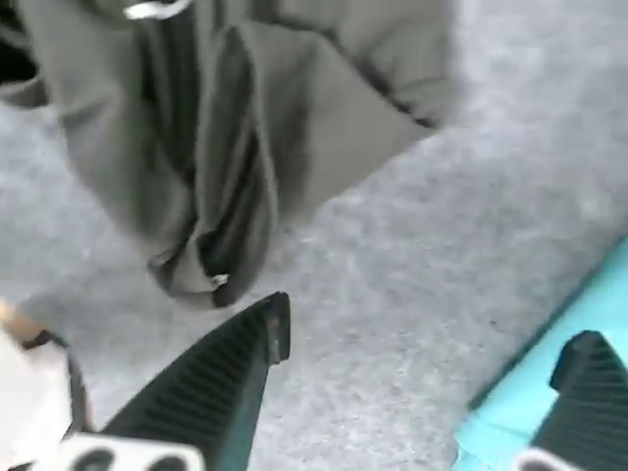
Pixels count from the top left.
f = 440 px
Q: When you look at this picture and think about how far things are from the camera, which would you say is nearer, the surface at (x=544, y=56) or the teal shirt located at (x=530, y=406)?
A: The surface at (x=544, y=56) is closest.
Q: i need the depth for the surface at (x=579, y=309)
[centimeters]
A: The camera is 20.4 centimeters from the surface at (x=579, y=309).
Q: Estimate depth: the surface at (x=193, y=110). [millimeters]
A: Roughly 174 millimeters from the viewpoint.
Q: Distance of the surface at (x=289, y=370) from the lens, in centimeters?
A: 22.9 centimeters from the camera.
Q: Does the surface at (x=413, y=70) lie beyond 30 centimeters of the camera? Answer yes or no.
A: No
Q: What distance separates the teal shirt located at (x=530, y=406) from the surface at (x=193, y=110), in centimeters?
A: ~20.4 centimeters
